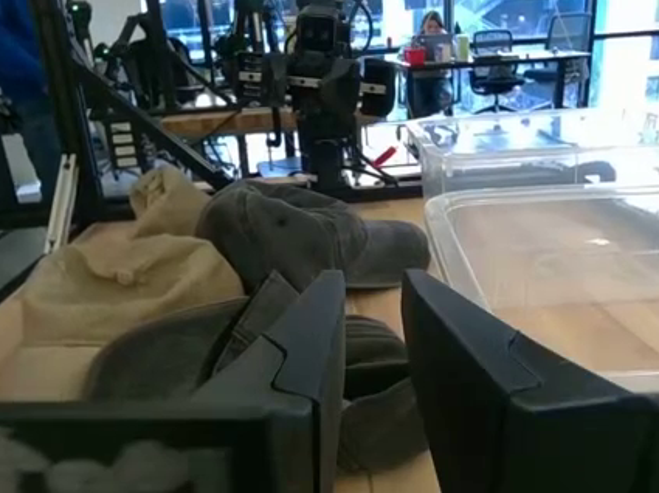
<question>Which way could the brim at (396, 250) slide in the image and risk hitting the hat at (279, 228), left or right?</question>
<answer>left</answer>
<question>To separate the brim from the hat by inserting the gripper between them, on which side of the hat does it enter in the image, right or left?</question>
<answer>right</answer>
